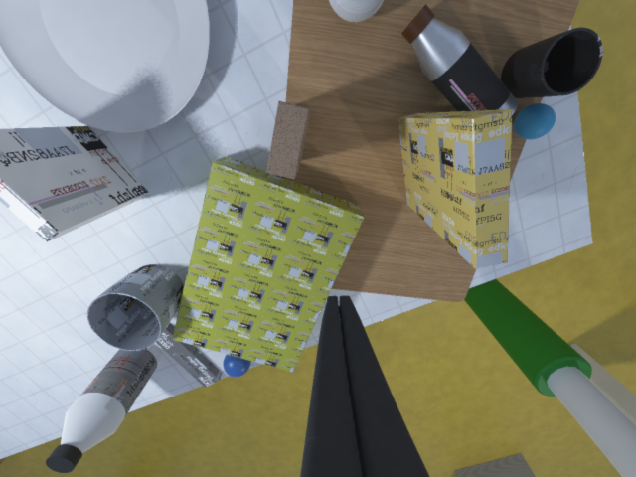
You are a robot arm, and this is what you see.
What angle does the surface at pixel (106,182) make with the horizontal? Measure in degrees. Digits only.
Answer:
90
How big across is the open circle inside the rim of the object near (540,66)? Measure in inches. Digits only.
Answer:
2
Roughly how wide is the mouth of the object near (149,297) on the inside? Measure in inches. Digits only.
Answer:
3
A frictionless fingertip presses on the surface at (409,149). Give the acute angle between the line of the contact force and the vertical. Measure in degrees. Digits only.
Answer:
90
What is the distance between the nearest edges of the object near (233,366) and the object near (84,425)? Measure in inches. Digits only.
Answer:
4
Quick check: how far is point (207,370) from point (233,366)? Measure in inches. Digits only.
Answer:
3
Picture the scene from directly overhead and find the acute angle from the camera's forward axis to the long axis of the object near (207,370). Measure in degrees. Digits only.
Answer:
32
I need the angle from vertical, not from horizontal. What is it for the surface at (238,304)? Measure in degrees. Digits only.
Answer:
90
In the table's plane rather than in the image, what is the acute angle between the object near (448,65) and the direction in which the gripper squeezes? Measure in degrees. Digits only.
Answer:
41
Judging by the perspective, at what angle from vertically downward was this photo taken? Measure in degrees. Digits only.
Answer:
23
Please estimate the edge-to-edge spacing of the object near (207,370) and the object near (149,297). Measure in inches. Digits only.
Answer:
1
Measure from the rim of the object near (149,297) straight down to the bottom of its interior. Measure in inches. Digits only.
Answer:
3
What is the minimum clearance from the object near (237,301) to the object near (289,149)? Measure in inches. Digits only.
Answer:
1
